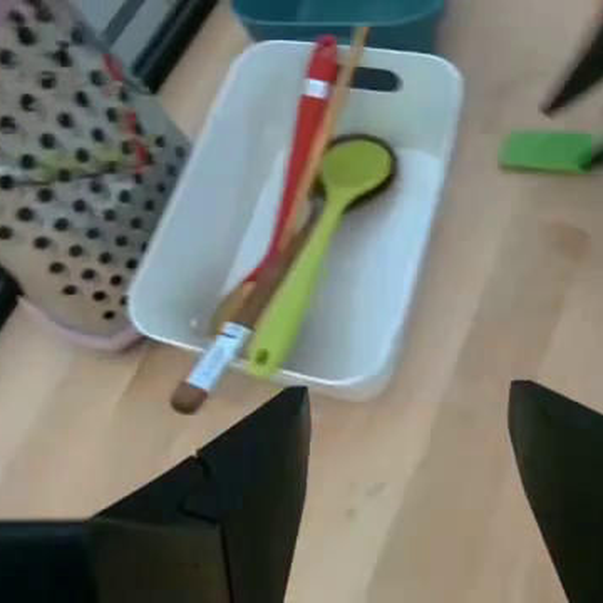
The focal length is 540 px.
Up or down in the image to point at the green spoon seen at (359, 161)? Return JSON. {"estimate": "up"}
Estimate how much forward motion is left before the fingertips draw level with the green spoon. (Unit: cm) Return JSON. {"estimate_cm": 26.4}
how far left or right do the fingers have to go to be in line with the green spoon
(Unit: cm) Return JSON. Count right as positive. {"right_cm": -0.8}
